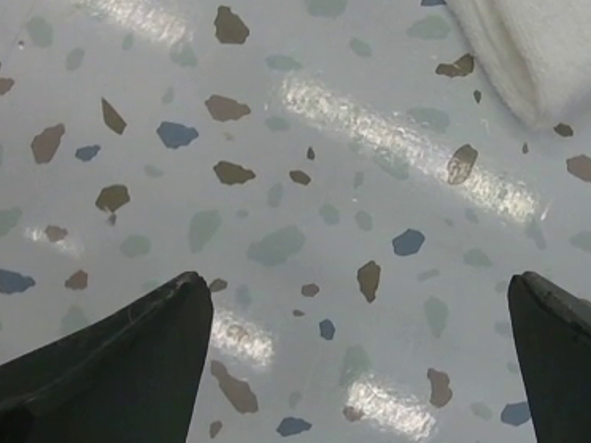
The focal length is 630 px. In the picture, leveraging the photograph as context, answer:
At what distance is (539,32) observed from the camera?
0.831ft

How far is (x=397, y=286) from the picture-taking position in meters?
0.299

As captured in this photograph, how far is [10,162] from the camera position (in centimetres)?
30.5

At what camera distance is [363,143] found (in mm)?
298

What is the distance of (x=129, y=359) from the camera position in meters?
0.105

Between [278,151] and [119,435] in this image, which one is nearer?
[119,435]

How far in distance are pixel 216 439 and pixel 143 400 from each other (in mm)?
207

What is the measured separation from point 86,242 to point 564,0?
241 millimetres

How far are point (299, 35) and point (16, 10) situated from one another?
5.19 inches

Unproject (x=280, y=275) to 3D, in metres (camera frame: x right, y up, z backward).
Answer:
(-0.007, -0.026, -0.301)

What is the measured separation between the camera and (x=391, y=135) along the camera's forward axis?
297 millimetres

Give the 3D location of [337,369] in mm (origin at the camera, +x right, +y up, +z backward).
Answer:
(21, -71, -301)

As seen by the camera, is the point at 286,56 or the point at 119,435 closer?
the point at 119,435

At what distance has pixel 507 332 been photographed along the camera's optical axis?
0.975 feet

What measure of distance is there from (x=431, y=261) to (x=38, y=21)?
0.710 ft

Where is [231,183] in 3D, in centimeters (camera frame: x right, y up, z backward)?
(-3.0, 1.8, -30.1)

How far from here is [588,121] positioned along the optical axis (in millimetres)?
292

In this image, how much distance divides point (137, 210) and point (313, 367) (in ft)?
0.367

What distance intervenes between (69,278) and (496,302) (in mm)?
204

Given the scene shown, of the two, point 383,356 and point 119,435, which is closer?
point 119,435

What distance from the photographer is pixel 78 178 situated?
0.304 meters
